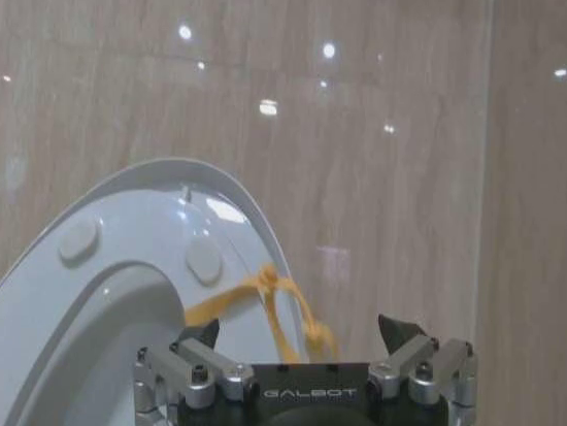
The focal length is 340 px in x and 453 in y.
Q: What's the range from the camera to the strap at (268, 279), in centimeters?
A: 30.7
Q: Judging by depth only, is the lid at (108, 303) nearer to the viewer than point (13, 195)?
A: Yes.
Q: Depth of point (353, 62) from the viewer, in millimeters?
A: 677
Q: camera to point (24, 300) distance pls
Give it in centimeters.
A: 32.7
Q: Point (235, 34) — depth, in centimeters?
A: 69.8
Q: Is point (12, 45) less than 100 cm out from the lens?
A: Yes.
